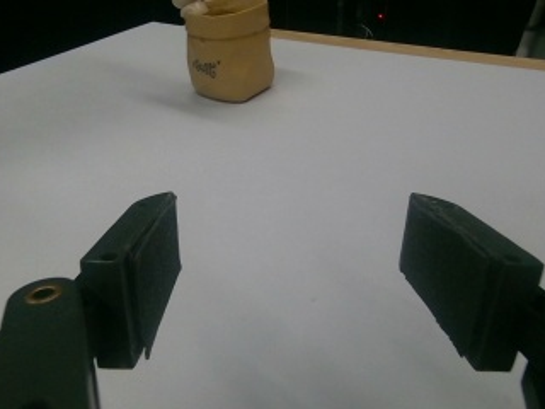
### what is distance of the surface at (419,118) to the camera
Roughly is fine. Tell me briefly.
From the viewpoint of this photo, the surface at (419,118) is 11 inches away.

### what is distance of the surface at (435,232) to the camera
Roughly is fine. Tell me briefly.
From the viewpoint of this photo, the surface at (435,232) is 3 inches away.

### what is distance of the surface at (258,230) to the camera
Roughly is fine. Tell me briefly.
From the viewpoint of this photo, the surface at (258,230) is 8 inches away.

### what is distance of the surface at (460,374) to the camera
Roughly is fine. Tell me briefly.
From the viewpoint of this photo, the surface at (460,374) is 5 inches away.

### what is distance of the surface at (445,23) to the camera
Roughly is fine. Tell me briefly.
From the viewpoint of this photo, the surface at (445,23) is 58 inches away.

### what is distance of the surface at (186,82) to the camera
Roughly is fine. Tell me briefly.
From the viewpoint of this photo, the surface at (186,82) is 16 inches away.

